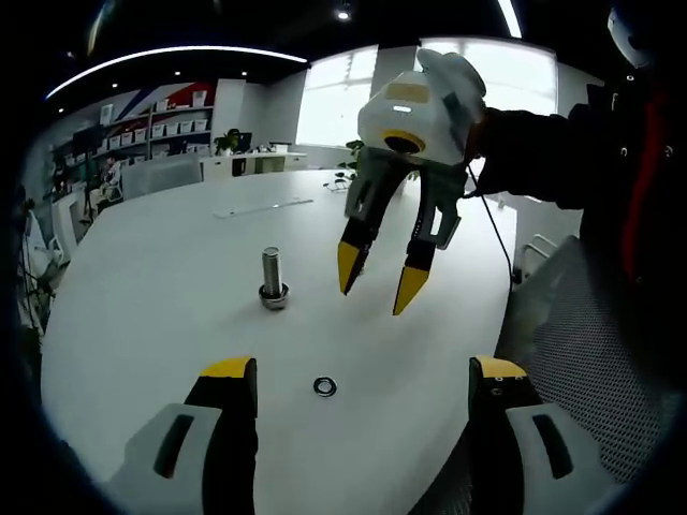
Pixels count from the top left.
lens-to-pixel (x=454, y=376) distance - 7.2 inches
lens-to-pixel (x=503, y=238) distance - 24.8 inches
lens-to-pixel (x=446, y=385) distance - 6.8 inches
